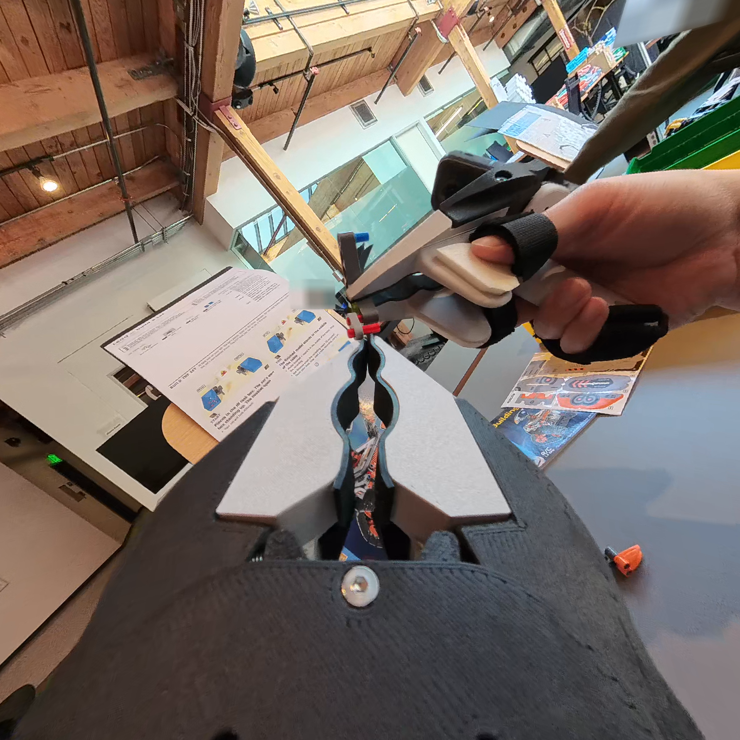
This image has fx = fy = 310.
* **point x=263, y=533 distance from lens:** 6 centimetres
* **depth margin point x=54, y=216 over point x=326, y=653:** 309 centimetres
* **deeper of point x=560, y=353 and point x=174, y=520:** point x=560, y=353
